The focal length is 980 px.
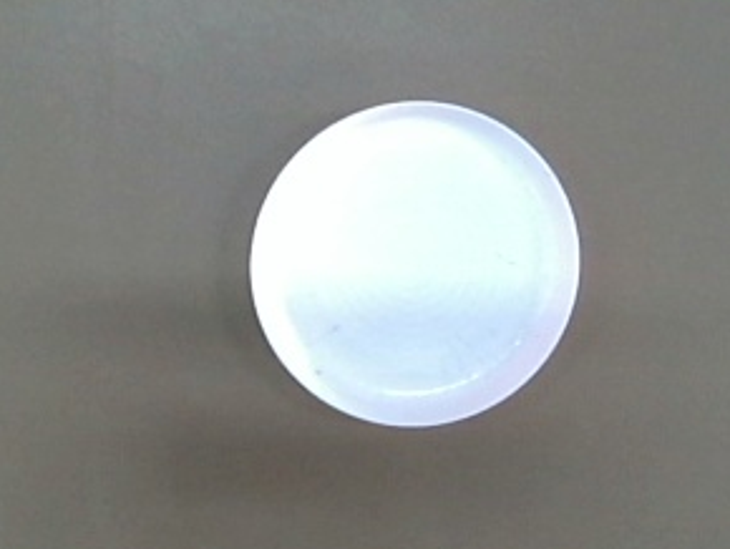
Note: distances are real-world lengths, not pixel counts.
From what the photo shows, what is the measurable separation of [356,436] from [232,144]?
0.613 ft

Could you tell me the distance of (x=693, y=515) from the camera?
607 millimetres

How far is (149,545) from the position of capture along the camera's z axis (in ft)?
1.91

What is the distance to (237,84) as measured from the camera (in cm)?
54.4

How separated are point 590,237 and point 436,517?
19.0 centimetres

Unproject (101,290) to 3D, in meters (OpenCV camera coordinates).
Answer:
(-0.153, 0.009, 0.556)

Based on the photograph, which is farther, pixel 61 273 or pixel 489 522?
pixel 489 522

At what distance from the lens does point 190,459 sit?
577mm

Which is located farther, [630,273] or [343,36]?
[630,273]

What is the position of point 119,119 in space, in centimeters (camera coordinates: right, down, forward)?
(-13.9, -8.8, 54.2)

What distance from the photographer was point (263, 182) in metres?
0.55

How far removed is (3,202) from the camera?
543 mm

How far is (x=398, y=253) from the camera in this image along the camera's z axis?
0.56 metres

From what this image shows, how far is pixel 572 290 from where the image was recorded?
562 millimetres

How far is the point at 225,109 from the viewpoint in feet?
1.79

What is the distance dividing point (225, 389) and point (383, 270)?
4.59 inches

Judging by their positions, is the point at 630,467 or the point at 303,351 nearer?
the point at 303,351

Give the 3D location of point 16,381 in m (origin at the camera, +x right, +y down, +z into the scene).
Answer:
(-0.206, 0.063, 0.560)

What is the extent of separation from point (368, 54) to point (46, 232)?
8.27 inches

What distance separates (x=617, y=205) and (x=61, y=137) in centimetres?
32.1

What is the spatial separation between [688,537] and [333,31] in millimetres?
371
